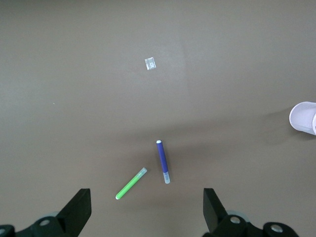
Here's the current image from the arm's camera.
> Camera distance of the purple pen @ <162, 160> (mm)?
556 mm
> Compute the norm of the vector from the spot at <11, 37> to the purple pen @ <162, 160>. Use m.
0.550 m
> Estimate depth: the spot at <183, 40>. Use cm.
50.6 cm
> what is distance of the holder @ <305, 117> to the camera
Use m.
0.468 m
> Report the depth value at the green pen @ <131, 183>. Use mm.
572 mm
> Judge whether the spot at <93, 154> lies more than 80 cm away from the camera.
nope
